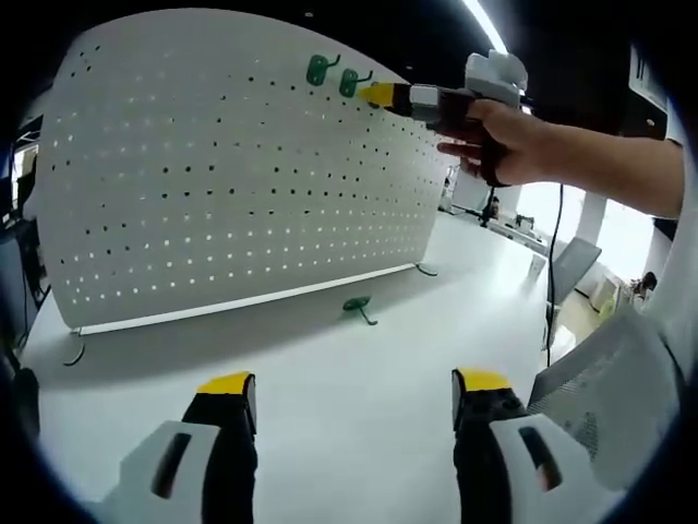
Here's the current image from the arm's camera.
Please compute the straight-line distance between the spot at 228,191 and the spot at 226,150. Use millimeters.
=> 47 millimeters
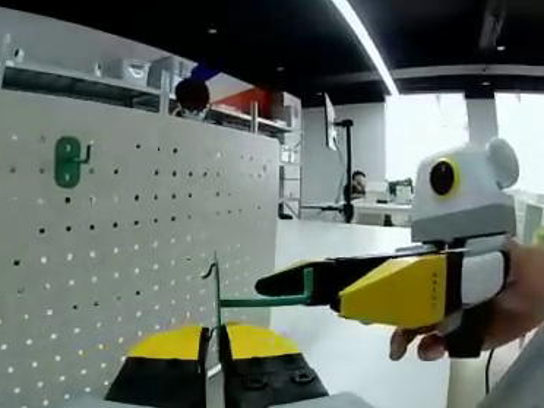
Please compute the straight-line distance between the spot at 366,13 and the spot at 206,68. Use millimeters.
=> 2037 millimeters
